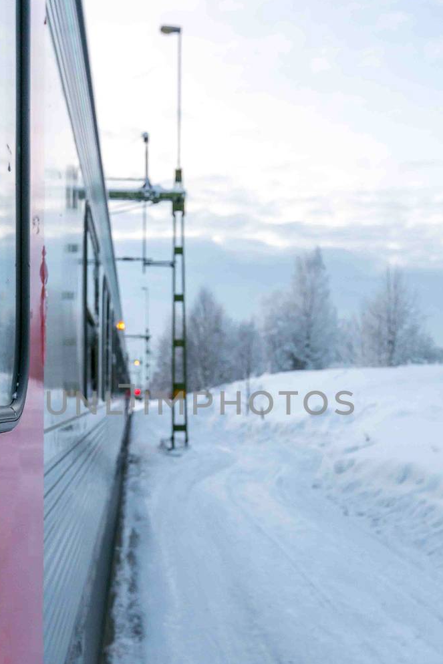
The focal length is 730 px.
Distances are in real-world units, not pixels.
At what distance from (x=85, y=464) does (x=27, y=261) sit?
2.43 meters

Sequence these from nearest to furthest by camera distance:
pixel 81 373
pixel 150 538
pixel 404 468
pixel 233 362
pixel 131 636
pixel 81 373, pixel 131 636, pixel 150 538, pixel 404 468, pixel 233 362

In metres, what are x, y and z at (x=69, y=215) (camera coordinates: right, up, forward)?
(-0.67, 0.51, 3.24)

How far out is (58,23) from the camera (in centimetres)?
264

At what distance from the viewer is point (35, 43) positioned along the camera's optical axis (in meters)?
1.67

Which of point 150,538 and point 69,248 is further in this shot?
point 150,538

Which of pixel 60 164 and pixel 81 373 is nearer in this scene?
pixel 60 164

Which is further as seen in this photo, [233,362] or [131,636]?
[233,362]

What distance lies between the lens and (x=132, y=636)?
15.3ft

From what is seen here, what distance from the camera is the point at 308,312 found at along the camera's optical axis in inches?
1916

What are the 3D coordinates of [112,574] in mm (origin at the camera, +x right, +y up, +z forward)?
(-941, -2099, 6136)

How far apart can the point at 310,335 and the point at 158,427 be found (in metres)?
25.7

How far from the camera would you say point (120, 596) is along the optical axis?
18.2ft

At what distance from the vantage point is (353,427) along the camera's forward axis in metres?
15.6

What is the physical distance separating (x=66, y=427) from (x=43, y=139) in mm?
1460

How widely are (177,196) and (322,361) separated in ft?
117

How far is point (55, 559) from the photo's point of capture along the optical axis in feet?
7.68

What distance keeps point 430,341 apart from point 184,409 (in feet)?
130

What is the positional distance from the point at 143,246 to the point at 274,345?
3297 cm

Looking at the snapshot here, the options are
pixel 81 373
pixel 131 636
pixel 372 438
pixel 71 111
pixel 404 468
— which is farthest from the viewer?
pixel 372 438

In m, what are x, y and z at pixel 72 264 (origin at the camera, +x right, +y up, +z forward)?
(-0.70, 0.31, 3.46)

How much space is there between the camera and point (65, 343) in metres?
3.16

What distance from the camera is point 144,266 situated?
1607 cm
